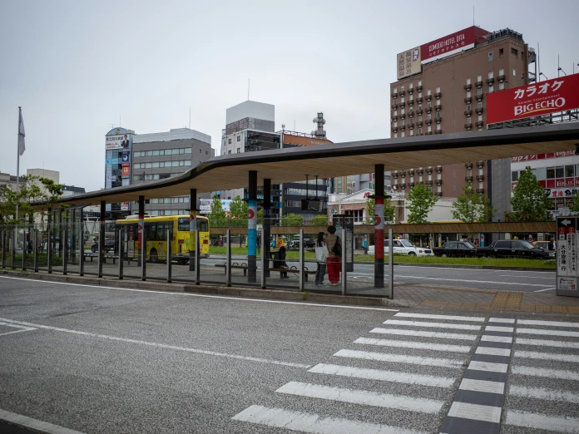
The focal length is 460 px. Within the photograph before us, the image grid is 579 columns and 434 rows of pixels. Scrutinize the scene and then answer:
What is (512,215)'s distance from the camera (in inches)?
2205

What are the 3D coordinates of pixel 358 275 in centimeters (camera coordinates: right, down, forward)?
(195, 167, 1308)

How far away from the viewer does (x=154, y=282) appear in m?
17.2

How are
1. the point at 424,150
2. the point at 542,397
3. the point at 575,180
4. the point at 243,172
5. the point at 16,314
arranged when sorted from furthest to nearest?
the point at 575,180
the point at 243,172
the point at 424,150
the point at 16,314
the point at 542,397

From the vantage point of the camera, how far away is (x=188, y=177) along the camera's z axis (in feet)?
62.9

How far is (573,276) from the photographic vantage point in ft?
42.0

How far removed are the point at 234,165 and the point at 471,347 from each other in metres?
10.4

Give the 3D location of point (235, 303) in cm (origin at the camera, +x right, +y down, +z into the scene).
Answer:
(-148, 240, 1269)

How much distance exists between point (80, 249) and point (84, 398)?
16.6 meters

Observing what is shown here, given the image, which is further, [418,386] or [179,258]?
[179,258]

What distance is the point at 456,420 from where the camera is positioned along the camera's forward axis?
14.8 ft

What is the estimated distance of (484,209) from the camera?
2707 inches

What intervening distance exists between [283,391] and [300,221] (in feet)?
30.1

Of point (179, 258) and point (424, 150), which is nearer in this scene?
point (424, 150)

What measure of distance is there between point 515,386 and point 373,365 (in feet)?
5.84

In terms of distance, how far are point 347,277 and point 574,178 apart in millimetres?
53775

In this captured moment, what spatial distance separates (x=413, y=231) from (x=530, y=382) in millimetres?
28190

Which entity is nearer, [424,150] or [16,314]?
[16,314]

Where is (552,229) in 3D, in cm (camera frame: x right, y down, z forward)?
(1411, 65, 2473)

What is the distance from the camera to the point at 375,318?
10.4 metres

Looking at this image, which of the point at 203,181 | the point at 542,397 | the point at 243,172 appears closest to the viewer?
the point at 542,397

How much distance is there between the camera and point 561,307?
442 inches

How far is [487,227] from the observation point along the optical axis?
29739 mm
